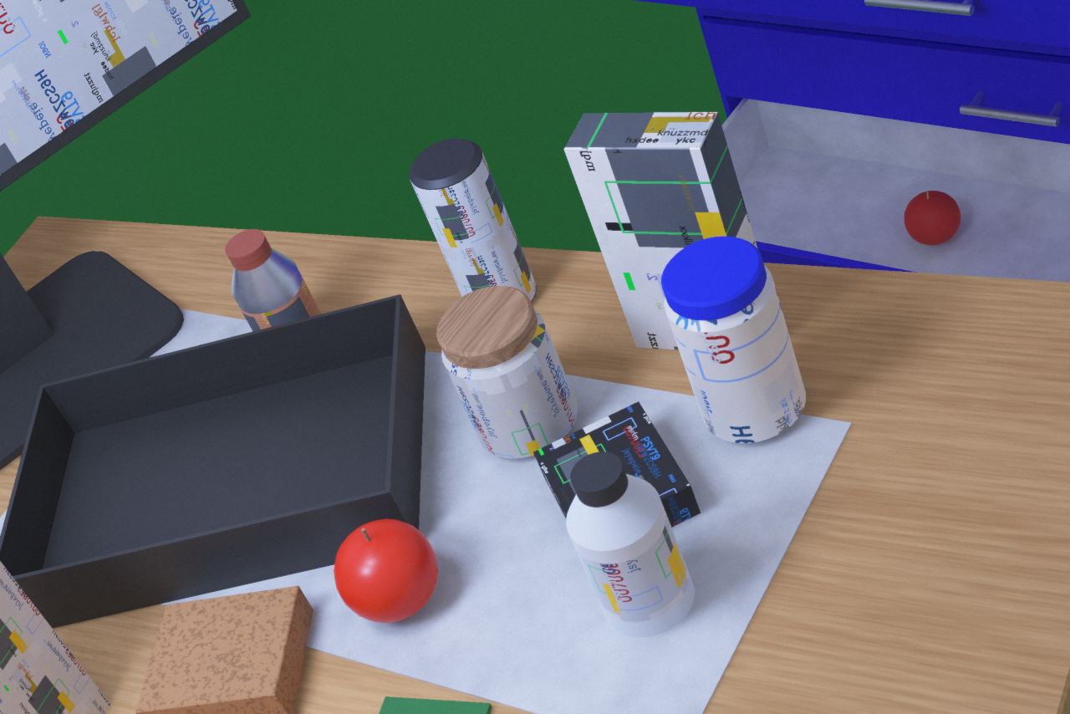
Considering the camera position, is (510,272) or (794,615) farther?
(510,272)

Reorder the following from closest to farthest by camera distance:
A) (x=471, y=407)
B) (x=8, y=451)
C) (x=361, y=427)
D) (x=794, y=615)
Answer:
(x=794, y=615) < (x=471, y=407) < (x=361, y=427) < (x=8, y=451)

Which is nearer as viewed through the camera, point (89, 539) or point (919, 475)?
point (919, 475)

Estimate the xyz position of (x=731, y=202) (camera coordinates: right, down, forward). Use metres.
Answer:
(0.124, -0.097, 1.143)

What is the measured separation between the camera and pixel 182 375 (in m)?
1.33

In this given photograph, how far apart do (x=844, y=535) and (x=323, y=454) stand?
0.38 meters

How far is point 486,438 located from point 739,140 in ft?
4.14

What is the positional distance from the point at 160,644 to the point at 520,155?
1775 mm

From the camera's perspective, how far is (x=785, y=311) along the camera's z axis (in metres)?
1.23

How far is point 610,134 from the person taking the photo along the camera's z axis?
3.708 ft

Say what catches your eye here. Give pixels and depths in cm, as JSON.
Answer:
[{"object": "bin", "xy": [217, 463], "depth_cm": 128.8}, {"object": "box", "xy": [229, 655], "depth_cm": 111.7}]

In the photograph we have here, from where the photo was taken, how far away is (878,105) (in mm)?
2192

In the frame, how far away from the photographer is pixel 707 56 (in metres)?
2.87

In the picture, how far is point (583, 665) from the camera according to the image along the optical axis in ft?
3.49

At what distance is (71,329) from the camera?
4.755 feet

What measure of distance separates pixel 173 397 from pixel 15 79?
261 millimetres

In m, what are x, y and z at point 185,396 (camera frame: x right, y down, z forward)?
(-0.258, 0.029, 1.340)

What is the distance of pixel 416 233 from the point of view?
2.77 m
